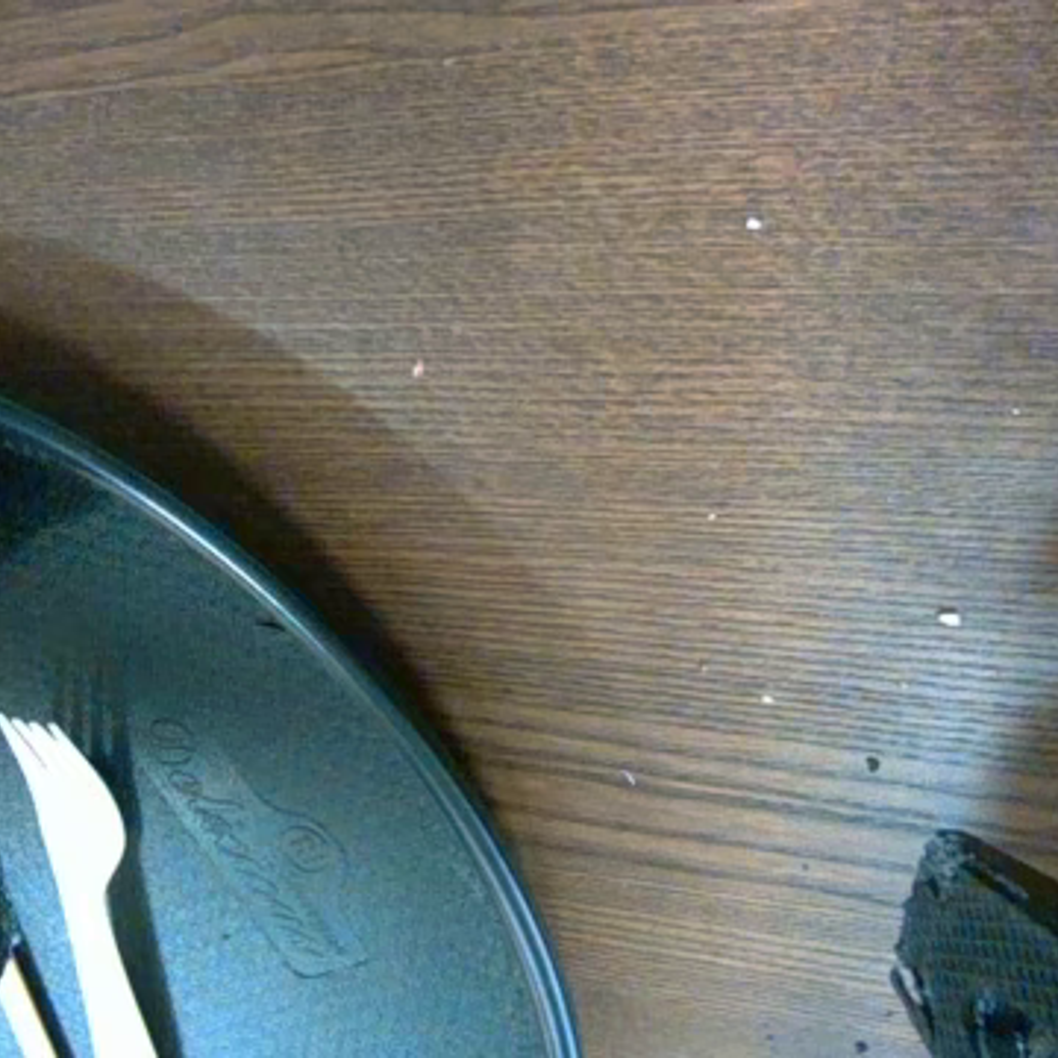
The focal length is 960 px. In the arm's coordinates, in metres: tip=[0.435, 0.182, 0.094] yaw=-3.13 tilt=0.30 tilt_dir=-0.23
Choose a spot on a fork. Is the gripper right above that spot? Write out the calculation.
Fork: at (83, 824)
Where the gripper would land: (609, 530)
Gap right in the picture ≈ -0.133 m
Gap up in the picture ≈ -0.097 m
Picture right, in the arm's axes = (cos(yaw), sin(yaw)) = (cos(-3.13), sin(-3.13)) = (-1.000, -0.012)
Picture up, in the arm's axes = (-sin(yaw), cos(yaw)) = (0.012, -1.000)
Move = gap right * picture right + gap up * picture up = -0.133 * (-1.000, -0.012) + (-0.097) * (0.012, -1.000) = (0.132, 0.099) m
Target = tip + move = (0.435, 0.182) + (0.132, 0.099) = (0.567, 0.281) m
Distance to move = sqrt(0.132^2 + 0.099^2) = 0.165 m
Lined up (within 0.02 m)? 0.165 >= 0.02, so no
